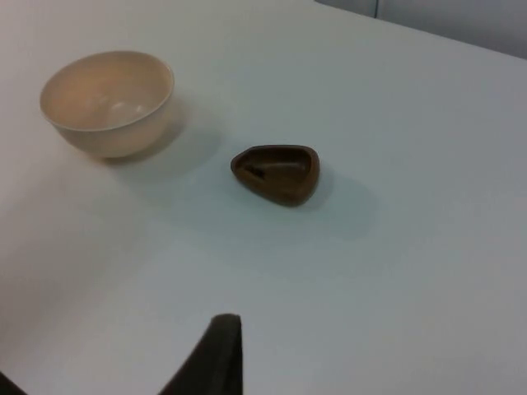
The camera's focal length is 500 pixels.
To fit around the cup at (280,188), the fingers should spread 88 mm.
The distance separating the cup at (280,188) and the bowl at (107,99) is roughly 262 mm.
